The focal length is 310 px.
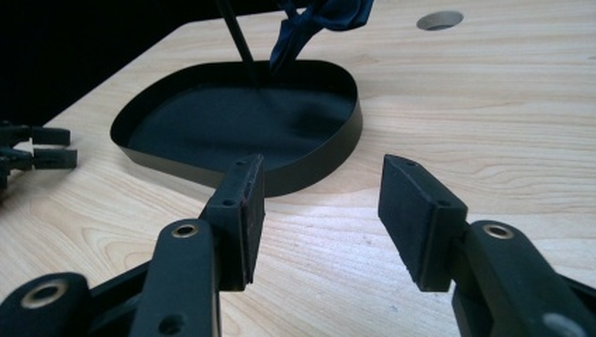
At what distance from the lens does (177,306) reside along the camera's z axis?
0.162ft

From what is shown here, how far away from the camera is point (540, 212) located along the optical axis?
0.170 metres

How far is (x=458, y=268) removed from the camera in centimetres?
7.2

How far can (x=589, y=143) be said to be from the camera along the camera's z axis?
0.624ft

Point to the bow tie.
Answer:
[319,17]

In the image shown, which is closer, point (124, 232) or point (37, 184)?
point (124, 232)

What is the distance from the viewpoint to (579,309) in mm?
48

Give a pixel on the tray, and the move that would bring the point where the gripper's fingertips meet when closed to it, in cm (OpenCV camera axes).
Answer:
(316, 164), offset (0.5, -0.9, 11.2)

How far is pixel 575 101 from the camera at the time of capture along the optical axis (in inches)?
8.49

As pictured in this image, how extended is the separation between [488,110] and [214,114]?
270mm

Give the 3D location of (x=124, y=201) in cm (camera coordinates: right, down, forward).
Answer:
(-16.6, 3.2, 29.1)

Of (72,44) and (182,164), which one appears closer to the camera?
(182,164)

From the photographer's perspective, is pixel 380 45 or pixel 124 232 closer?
pixel 124 232

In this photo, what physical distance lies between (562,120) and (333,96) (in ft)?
0.585

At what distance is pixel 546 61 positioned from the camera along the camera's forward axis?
25.3cm

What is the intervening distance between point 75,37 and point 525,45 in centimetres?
115.0

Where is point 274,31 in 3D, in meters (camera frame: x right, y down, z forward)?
(-0.036, -0.218, 0.486)

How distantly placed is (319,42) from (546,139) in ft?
0.941

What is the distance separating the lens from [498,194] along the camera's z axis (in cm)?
18.5
